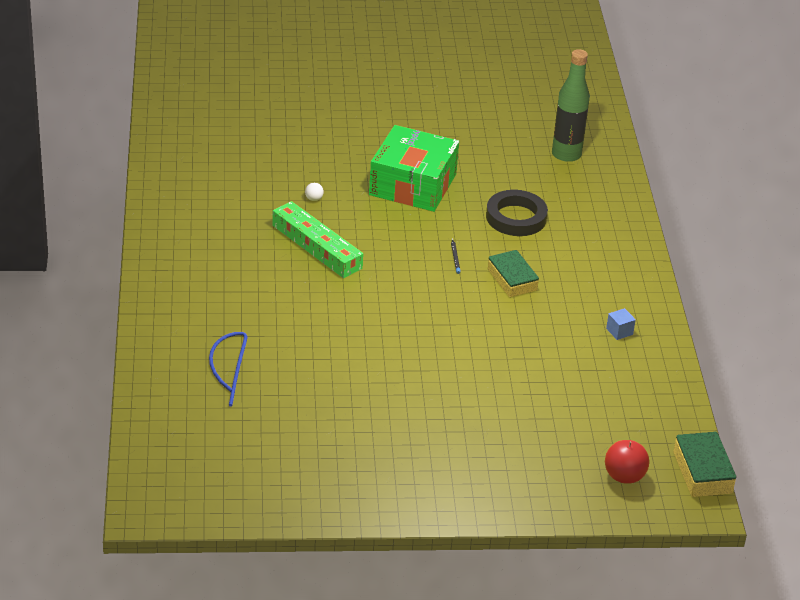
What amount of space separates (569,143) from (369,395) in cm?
80.8

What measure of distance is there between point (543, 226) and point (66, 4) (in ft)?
7.636

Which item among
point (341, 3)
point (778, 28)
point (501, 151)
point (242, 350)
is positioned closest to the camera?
point (242, 350)

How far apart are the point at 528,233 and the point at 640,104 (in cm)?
174.9

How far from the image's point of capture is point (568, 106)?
3.846m

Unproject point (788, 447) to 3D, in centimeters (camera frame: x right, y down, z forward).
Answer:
(85.0, 32.3, 435.8)

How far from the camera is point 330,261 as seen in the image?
361.0 cm

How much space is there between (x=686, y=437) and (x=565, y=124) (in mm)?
843

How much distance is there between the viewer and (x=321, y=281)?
11.782ft

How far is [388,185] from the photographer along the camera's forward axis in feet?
12.372

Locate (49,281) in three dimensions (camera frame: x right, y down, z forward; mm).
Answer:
(-820, -43, 4659)

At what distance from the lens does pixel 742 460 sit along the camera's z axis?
4.318m

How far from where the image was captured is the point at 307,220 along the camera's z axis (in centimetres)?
366.9

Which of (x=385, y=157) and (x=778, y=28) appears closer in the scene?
(x=385, y=157)

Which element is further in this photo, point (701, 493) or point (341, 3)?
point (341, 3)

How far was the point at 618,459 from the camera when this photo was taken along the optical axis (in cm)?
319.3

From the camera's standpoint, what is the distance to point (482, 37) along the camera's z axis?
13.992 feet
